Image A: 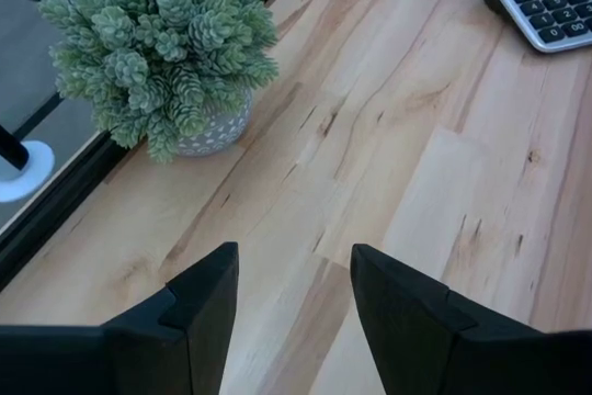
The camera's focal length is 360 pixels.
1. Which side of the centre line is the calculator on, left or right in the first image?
right
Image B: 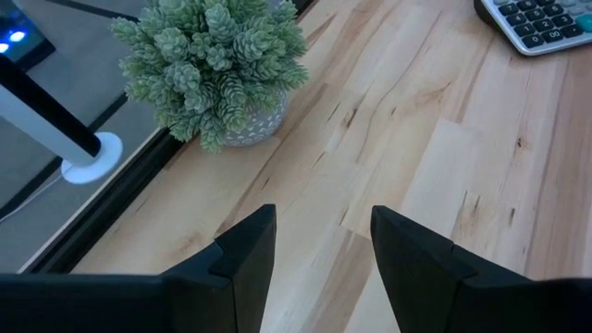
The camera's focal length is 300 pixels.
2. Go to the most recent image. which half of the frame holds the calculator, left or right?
right
